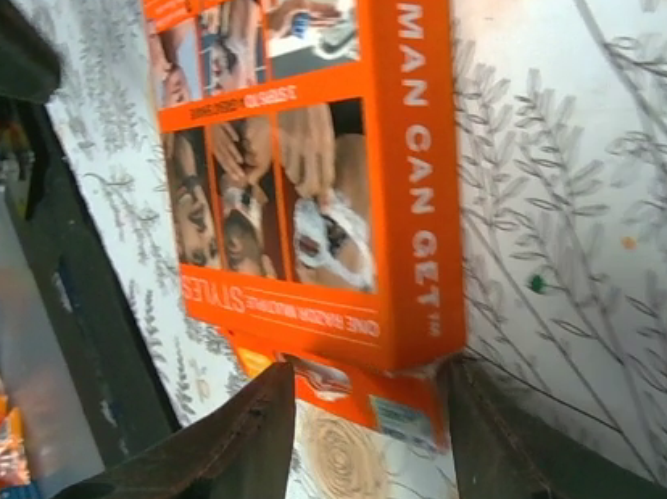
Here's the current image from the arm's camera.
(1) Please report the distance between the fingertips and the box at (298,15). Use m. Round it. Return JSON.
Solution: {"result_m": 0.08}
